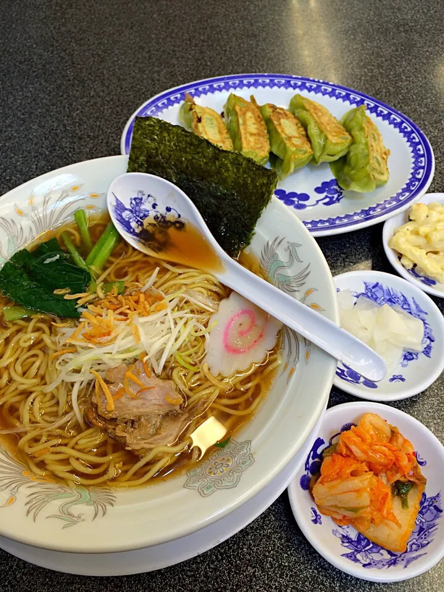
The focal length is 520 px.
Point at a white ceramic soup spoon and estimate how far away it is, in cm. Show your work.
Position in the image: (228, 271)
Edge pixels: (112, 185), (384, 375)
Span in the image = √((384 - 112)² + (375 - 185)²) = 332 px
True span ≈ 19.0 cm
Depth = focal length · true span / span in the image = 520 · 19.0 / 332 = 29.8 cm
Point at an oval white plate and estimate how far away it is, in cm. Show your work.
Position in the image: (318, 180)
Edge pixels: (170, 89), (424, 190)
Span in the image = √((424 - 170)² + (190 - 89)²) = 273 px
True span ≈ 21.1 cm
Depth = focal length · true span / span in the image = 520 · 21.1 / 273 = 40.2 cm
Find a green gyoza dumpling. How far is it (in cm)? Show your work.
Position in the image: (362, 155)
Edge pixels: (361, 105), (362, 192)
Span in the image = √((362 - 361)² + (192 - 105)²) = 87 px
True span ≈ 6.5 cm
Depth = focal length · true span / span in the image = 520 · 6.5 / 87 = 38.9 cm
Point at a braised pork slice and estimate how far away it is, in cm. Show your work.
Position in the image: (142, 408)
Edge pixels: (92, 400), (202, 413)
Span in the image = √((202 - 92)² + (413 - 400)²) = 111 px
True span ≈ 5.7 cm
Depth = focal length · true span / span in the image = 520 · 5.7 / 111 = 26.7 cm
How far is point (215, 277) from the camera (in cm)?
29.4
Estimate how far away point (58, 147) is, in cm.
41.9
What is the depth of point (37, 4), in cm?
53.8
